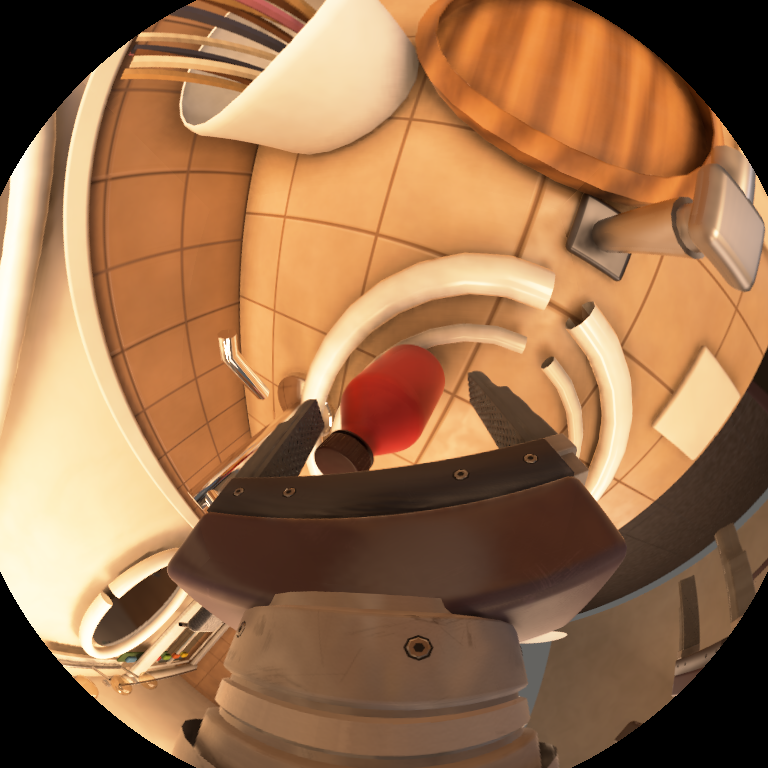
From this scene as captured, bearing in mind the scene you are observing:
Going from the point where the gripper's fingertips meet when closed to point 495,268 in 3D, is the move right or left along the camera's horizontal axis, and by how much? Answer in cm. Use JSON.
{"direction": "right", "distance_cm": 7.8}

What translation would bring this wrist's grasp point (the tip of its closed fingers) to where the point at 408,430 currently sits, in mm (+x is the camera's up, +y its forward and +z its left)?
(-18, -19, -9)

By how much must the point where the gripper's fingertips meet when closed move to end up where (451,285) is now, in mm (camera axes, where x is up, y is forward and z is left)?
(91, 6, -47)

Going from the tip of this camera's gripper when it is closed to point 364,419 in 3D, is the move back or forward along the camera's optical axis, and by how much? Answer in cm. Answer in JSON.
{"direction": "back", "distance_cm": 2.9}

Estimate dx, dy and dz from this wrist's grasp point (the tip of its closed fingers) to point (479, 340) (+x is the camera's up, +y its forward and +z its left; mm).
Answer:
(48, 17, -73)

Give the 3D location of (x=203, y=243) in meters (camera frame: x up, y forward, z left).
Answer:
(0.181, 0.239, 0.232)

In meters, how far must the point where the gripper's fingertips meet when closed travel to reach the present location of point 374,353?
0.117

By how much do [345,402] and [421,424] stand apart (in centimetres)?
5.4

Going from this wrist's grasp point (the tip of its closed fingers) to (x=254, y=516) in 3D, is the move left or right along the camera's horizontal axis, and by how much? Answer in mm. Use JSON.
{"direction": "left", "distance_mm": 44}

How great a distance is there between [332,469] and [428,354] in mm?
125

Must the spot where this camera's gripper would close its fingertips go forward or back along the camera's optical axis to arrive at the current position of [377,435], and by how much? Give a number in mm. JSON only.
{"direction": "back", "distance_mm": 30}

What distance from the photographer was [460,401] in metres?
0.271

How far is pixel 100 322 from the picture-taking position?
0.148 metres

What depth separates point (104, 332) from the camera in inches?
6.33

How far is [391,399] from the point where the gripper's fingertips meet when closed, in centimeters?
2.4

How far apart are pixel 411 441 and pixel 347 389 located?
58 mm

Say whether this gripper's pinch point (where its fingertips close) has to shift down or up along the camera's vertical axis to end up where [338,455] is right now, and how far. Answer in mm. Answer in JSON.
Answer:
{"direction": "down", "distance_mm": 26}

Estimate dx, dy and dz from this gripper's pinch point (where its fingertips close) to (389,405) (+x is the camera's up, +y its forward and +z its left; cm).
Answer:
(-0.1, -2.5, 0.3)

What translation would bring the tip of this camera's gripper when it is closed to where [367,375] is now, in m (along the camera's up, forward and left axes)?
(0.018, -0.011, 0.018)

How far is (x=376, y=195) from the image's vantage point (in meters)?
0.204
